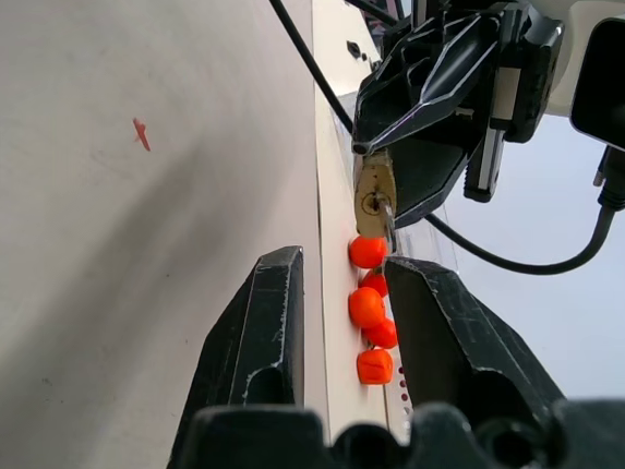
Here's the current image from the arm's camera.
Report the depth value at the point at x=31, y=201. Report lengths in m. It's 0.141 metres away.
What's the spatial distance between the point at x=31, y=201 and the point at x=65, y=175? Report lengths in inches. Straight line: 0.7 inches.
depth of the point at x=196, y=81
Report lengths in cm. I'd say 24.9 centimetres.
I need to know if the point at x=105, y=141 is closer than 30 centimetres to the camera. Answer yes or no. Yes
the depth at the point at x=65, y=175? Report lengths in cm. 15.6 centimetres from the camera.
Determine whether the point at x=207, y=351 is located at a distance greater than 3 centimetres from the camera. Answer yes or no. Yes
